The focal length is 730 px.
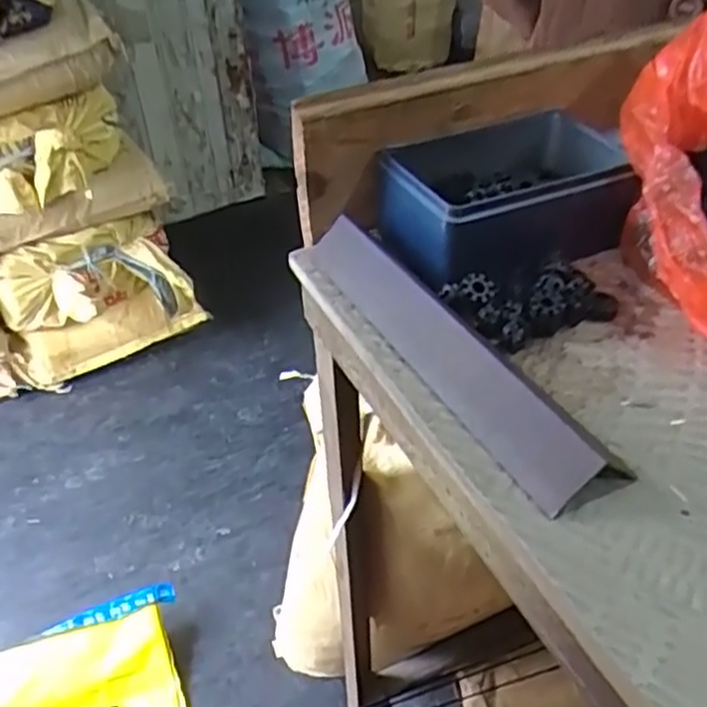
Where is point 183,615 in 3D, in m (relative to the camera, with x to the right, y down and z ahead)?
(-0.277, 0.429, 1.188)

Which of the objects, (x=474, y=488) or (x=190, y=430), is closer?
(x=474, y=488)

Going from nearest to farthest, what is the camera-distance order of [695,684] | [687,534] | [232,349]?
[695,684]
[687,534]
[232,349]

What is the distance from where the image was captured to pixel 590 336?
0.419 metres

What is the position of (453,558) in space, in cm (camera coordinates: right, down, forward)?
(9.5, 19.4, 68.7)

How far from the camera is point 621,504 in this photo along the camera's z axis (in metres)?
0.326

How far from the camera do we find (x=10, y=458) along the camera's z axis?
1523mm

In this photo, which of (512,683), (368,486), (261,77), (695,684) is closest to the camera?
(695,684)

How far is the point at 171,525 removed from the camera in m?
1.346

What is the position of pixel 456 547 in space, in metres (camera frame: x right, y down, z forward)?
(0.095, 0.179, 0.672)

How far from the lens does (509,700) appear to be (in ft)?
3.388

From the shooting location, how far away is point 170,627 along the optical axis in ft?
3.857

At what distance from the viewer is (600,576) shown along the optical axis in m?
0.298

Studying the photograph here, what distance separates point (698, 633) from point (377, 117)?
33.0 centimetres

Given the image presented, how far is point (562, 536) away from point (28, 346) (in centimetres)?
153.8

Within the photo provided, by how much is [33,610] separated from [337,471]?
857mm

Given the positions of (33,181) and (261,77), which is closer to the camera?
(33,181)

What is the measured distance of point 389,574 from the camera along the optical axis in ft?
2.426

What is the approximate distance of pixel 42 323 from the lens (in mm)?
1593

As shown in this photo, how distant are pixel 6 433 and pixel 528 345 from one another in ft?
4.793

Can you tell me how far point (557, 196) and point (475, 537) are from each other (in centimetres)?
20.3

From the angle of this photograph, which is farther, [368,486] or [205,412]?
[205,412]

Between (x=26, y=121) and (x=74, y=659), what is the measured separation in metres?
1.006
